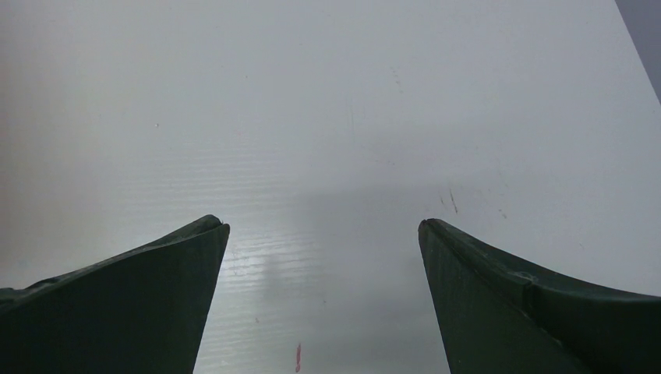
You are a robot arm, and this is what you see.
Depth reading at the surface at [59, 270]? 21.9 centimetres
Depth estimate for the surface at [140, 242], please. 22.6 centimetres
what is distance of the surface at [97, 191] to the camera 23.7 centimetres
